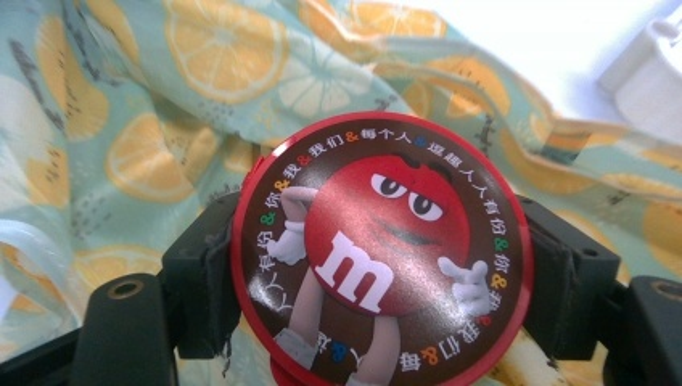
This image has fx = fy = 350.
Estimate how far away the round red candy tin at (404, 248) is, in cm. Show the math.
Physical size ~ 6.4 cm
Edges: (232, 248), (529, 248)
Size in the image = 529 - 232 = 297 px
Depth = focal length * physical size / size in the image = 350 * 6.4 / 297 = 7.5 cm
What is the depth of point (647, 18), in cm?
23.2
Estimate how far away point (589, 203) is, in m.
0.142
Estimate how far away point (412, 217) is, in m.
0.076
